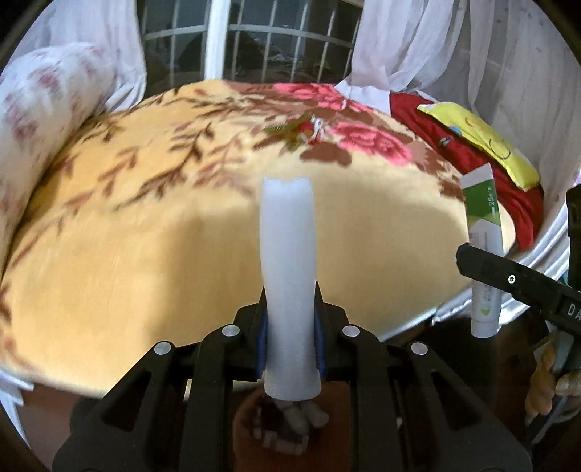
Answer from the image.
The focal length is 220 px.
[INFO] depth at the surface at x=138, y=96: 422 mm
[INFO] depth of the surface at x=202, y=242: 167 mm
[INFO] camera range to the surface at x=324, y=306: 94 mm
[INFO] deeper object, the surface at x=246, y=361 vs the surface at x=133, y=360: the surface at x=133, y=360
[INFO] the surface at x=180, y=323 distance to camera: 124 mm
